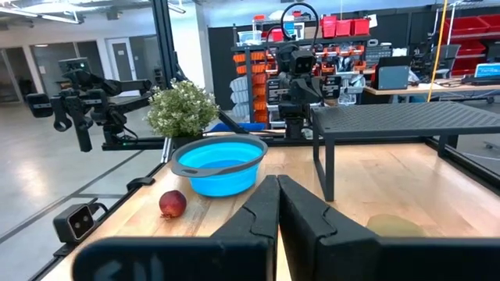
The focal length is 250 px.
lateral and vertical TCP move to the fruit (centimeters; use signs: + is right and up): -15, -20
